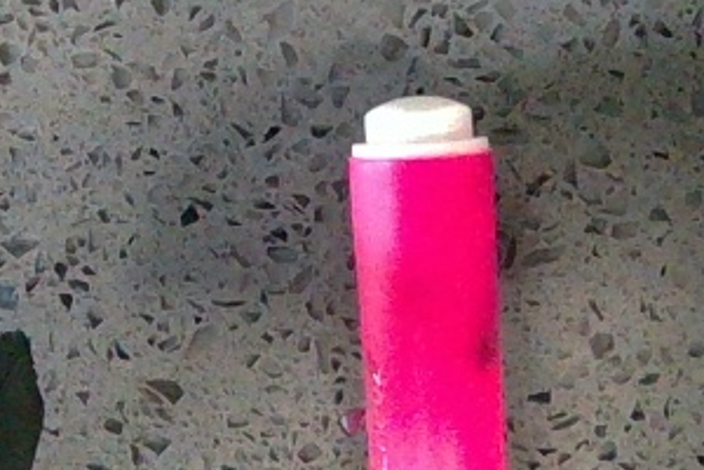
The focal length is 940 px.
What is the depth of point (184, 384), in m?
0.12
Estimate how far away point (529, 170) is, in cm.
10.6
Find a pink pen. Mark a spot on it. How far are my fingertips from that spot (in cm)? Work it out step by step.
Where the fingertips would meet: at (400, 365), depth ~ 10.0 cm
Pink pen: at (423, 172), depth ~ 9.5 cm
Ahead = object depth - fingertip depth = 9.5 - 10.0 = -0.5 cm
Right of the fingertips ~ 0.2 cm
Down from the fingertips ~ -2.1 cm
Straight-line distance = sqrt(ahead**2 + right**2 + down**2) = sqrt((-0.5)**2 + 0.2**2 + (-2.1)**2) = 2.2 cm
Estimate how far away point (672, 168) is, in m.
0.10
